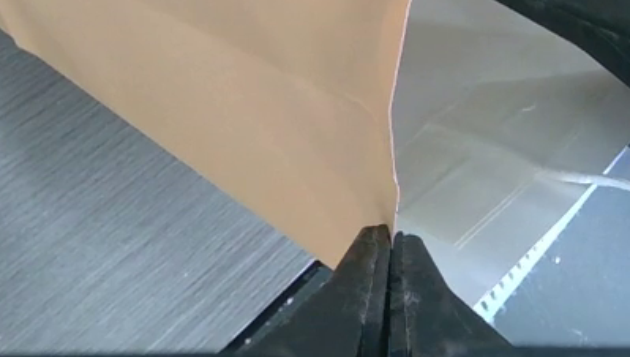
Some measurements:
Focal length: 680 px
Input: Now determine: the spot at (510, 26) or the spot at (7, 285), which is farther from the camera?
Output: spot at (7, 285)
Input: The spot at (87, 234) is how far from the spot at (212, 310), in m? Digits only.
Output: 0.079
Input: What distance is there between the spot at (90, 255) and the spot at (7, 285), in m? Digits only.
Output: 0.038
Input: Check whether the distance from the camera to the spot at (389, 13) exceeds 0.2 meters. Return a boolean.
Output: false
Input: Range to the spot at (37, 256), in m? Digits only.
Output: 0.339
